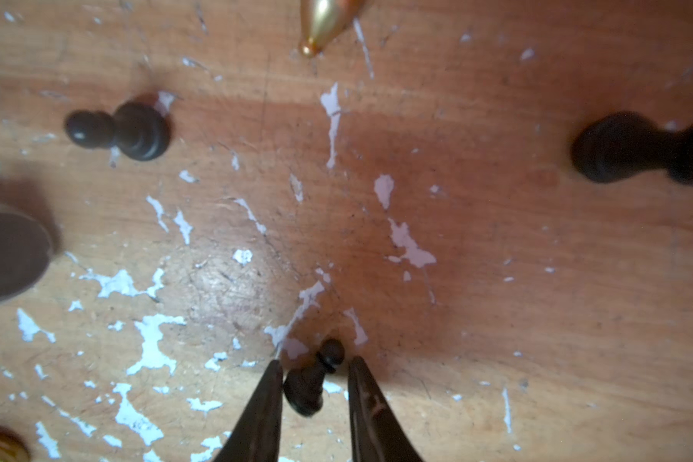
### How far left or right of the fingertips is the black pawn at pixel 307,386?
0.4 cm to the left

